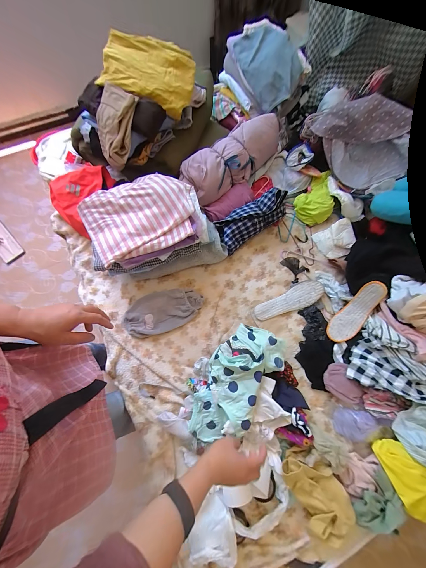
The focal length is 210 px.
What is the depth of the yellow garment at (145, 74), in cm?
68.9
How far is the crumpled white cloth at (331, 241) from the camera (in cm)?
79.3
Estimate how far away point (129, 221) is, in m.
0.587
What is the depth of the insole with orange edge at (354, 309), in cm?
65.3
